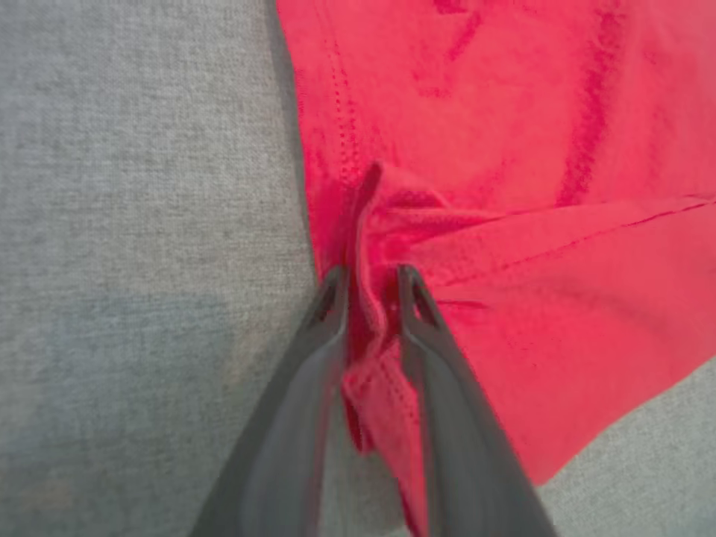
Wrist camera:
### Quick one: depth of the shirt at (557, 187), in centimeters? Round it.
14 cm

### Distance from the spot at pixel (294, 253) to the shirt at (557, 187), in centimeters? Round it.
10 cm

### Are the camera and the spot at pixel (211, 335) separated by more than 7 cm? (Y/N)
Y

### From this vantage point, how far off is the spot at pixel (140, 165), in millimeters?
89 mm

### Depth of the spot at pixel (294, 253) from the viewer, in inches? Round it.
4 in

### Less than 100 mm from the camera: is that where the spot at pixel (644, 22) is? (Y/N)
N

